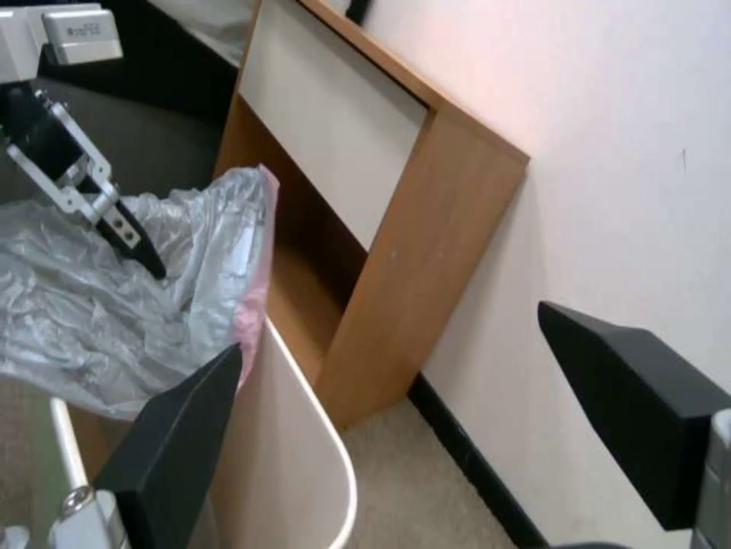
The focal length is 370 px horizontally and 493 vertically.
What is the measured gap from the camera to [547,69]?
62.3cm

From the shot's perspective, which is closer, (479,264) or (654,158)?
(654,158)

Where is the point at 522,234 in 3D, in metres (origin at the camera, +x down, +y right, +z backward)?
(-0.058, 0.278, -0.655)

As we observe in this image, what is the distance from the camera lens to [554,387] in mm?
624

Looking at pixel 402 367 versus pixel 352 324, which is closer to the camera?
pixel 352 324

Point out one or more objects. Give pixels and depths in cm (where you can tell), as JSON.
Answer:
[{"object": "bag", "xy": [76, 305]}, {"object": "table", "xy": [427, 252], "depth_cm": 54.6}]

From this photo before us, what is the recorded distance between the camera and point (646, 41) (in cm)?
53.6

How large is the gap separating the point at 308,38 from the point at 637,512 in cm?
71.4

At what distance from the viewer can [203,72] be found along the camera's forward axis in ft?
2.183

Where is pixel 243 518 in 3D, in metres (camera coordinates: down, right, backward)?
(0.159, -0.108, -0.324)

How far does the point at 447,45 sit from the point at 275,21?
35.5 centimetres

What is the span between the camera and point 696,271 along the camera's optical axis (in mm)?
505

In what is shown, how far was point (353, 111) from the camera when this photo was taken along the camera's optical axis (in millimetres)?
469

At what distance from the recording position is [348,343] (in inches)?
20.65

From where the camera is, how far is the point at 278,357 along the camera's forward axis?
0.927 ft

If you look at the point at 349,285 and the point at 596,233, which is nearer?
the point at 596,233

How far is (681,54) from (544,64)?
0.599 feet

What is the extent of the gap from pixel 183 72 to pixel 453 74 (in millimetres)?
505
